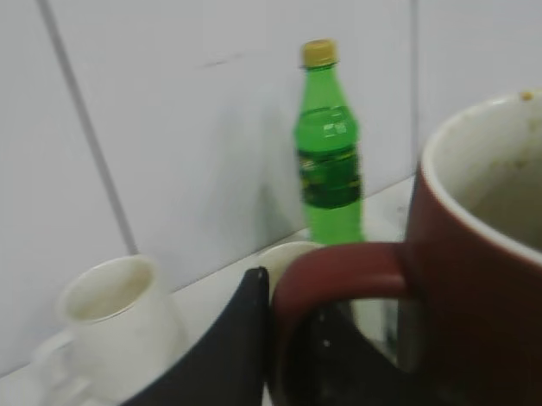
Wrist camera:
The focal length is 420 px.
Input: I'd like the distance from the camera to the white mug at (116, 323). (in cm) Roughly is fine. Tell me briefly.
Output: Seen from the camera, the white mug at (116, 323) lies at a depth of 33 cm.
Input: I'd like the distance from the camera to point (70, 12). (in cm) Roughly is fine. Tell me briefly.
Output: Seen from the camera, point (70, 12) lies at a depth of 34 cm.
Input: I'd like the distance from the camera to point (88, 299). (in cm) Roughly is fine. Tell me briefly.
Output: Seen from the camera, point (88, 299) lies at a depth of 38 cm.
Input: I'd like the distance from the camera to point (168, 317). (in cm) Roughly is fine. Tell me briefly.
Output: Seen from the camera, point (168, 317) lies at a depth of 37 cm.
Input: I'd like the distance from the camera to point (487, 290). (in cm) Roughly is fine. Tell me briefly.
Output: Seen from the camera, point (487, 290) lies at a depth of 6 cm.
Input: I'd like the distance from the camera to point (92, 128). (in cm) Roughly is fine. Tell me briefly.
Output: Seen from the camera, point (92, 128) lies at a depth of 38 cm.
